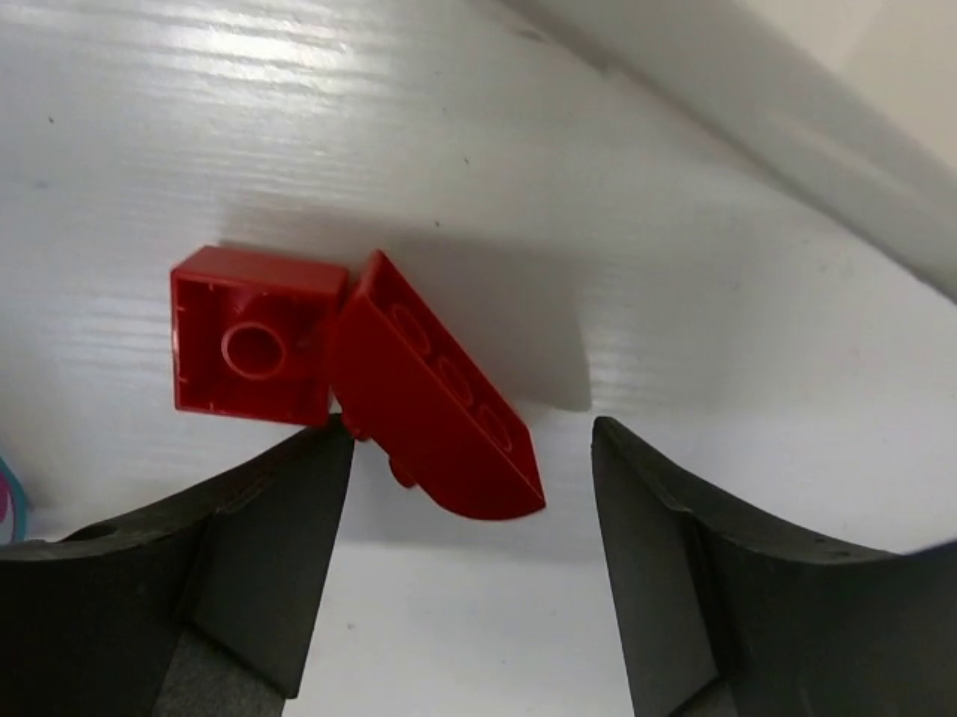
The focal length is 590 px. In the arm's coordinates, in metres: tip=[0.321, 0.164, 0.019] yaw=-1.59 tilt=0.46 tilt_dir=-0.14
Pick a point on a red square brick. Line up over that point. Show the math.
Red square brick: at (251, 353)
Spot straight below the gripper: (468, 429)
Offset right in the image: about -0.045 m
Offset up in the image: about 0.028 m
Image right, in the arm's axes = (cos(yaw), sin(yaw)) = (cos(-1.59), sin(-1.59)) = (-0.019, -1.000)
Image up, in the arm's axes = (-sin(yaw), cos(yaw)) = (1.000, -0.019)
Move = offset right * image right + offset up * image up = -0.045 * (-0.019, -1.000) + 0.028 * (1.000, -0.019) = (0.029, 0.044) m
Goal = tip + move = (0.321, 0.164) + (0.029, 0.044) = (0.350, 0.208) m
Length of the move = sqrt(0.029^2 + 0.044^2) = 0.053 m
Already lined up (within 0.02 m)? 0.053 >= 0.02, so no
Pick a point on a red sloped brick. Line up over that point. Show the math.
Red sloped brick: at (434, 396)
Spot straight below the gripper: (468, 429)
Offset right in the image: about -0.007 m
Offset up in the image: about 0.022 m
Image right, in the arm's axes = (cos(yaw), sin(yaw)) = (cos(-1.59), sin(-1.59)) = (-0.019, -1.000)
Image up, in the arm's axes = (-sin(yaw), cos(yaw)) = (1.000, -0.019)
Move = offset right * image right + offset up * image up = -0.007 * (-0.019, -1.000) + 0.022 * (1.000, -0.019) = (0.022, 0.007) m
Goal = tip + move = (0.321, 0.164) + (0.022, 0.007) = (0.343, 0.171) m
Length of the move = sqrt(0.022^2 + 0.007^2) = 0.023 m
Already lined up (within 0.02 m)? 0.023 >= 0.02, so no
